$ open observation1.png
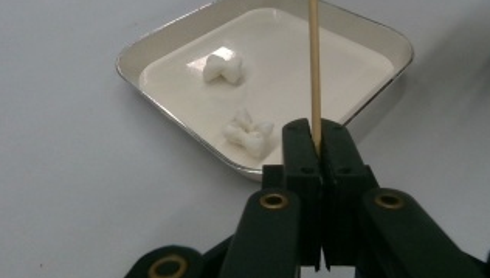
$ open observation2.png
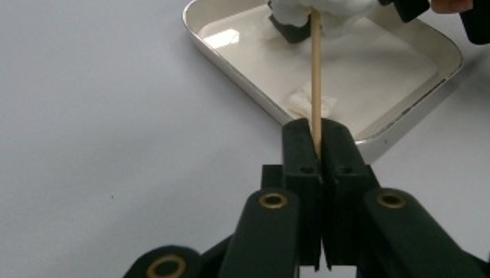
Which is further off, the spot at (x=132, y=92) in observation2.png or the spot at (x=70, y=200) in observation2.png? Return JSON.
{"value": "spot at (x=132, y=92) in observation2.png"}

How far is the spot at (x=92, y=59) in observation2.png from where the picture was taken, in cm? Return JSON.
{"value_cm": 20.9}

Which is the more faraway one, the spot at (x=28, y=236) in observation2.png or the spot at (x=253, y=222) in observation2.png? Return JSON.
{"value": "spot at (x=28, y=236) in observation2.png"}

